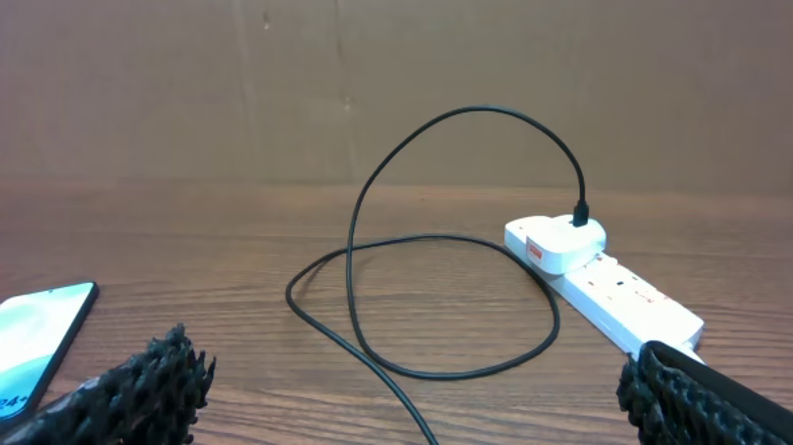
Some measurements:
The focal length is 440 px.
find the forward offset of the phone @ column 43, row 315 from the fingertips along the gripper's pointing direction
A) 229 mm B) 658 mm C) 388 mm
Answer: A)
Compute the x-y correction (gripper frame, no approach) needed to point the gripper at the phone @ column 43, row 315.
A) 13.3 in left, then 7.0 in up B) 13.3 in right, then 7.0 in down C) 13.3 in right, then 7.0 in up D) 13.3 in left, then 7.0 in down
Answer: D)
